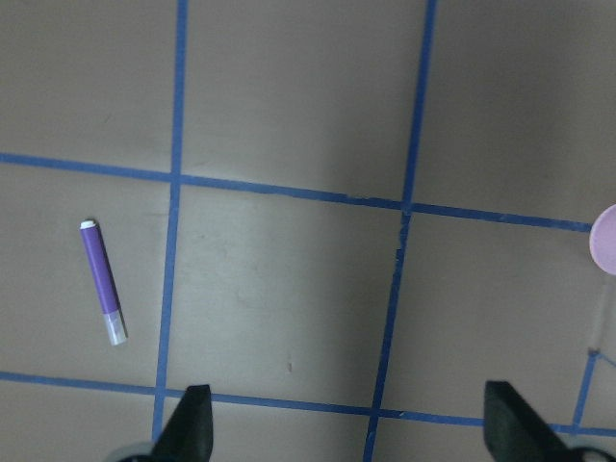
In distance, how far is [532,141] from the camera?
46.7 cm

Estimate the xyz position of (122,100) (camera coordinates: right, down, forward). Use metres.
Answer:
(-0.185, -0.130, 0.440)

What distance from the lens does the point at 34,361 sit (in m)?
0.48

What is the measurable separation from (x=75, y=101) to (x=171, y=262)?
0.18 metres

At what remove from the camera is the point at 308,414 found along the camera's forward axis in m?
0.51

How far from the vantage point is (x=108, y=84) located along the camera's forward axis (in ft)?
1.43

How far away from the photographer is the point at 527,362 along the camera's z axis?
510 mm

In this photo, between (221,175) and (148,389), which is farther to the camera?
(148,389)

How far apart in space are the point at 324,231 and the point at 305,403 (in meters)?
0.20

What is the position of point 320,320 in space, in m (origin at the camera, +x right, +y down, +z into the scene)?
(0.011, 0.096, 0.489)

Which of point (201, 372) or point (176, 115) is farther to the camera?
point (201, 372)

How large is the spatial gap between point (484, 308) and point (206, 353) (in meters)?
0.31

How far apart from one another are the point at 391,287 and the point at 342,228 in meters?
0.09

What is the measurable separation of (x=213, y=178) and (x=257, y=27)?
0.15 meters

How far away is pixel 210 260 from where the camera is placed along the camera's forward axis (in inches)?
18.57

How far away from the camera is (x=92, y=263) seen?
458 millimetres

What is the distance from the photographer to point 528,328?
503 mm

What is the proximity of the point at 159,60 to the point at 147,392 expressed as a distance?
35.2 centimetres

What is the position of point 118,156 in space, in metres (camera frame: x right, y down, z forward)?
(-0.193, -0.077, 0.449)

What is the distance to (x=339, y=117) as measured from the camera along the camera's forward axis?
1.486 ft

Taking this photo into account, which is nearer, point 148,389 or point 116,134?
point 116,134
